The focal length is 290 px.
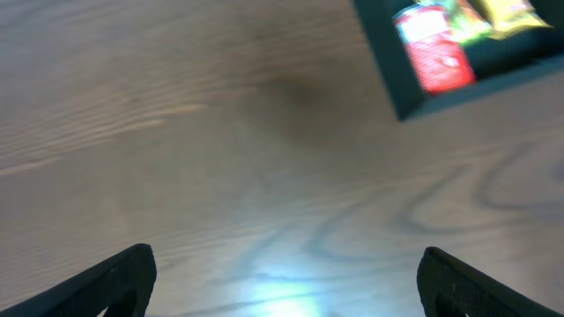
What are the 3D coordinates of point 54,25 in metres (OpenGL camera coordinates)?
(-0.351, 0.203, -0.432)

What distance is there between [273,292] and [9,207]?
381 millimetres

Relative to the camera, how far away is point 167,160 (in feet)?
1.247

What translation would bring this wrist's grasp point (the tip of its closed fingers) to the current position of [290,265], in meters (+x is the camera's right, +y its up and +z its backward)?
(0.008, -0.095, -0.251)

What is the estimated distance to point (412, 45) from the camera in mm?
304

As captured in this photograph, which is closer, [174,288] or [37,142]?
[174,288]

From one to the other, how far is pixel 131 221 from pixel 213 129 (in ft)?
0.526

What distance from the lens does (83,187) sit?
385mm

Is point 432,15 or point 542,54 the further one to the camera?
point 542,54

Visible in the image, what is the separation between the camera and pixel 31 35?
1.421 ft

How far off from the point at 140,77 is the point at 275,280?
33.2 centimetres

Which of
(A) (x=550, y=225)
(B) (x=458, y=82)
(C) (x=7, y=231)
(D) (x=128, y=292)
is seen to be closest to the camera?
(D) (x=128, y=292)

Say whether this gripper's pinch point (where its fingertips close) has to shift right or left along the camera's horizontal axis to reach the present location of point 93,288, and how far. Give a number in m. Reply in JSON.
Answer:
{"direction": "left", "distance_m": 0.044}

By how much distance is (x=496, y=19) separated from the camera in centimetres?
33.7

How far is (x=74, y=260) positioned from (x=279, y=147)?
30.6cm

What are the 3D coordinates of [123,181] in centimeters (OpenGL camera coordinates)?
(-21.5, -3.0, -38.1)

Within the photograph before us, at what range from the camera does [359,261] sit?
34.0cm

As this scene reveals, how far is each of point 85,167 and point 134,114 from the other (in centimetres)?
9.8

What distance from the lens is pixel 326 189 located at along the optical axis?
1.168ft

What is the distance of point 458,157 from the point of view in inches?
13.67

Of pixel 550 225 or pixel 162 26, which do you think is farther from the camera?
pixel 162 26

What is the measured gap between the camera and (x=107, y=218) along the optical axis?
1.231 ft

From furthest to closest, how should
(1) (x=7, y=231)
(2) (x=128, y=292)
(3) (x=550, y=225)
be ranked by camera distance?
(1) (x=7, y=231)
(3) (x=550, y=225)
(2) (x=128, y=292)

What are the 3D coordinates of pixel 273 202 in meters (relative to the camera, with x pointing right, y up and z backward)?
(-0.014, -0.054, -0.359)

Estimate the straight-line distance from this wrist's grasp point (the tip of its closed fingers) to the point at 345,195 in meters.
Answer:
0.269

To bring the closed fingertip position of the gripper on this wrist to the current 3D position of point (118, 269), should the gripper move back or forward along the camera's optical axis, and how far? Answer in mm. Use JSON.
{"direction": "back", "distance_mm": 19}

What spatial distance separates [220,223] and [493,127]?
1.177ft
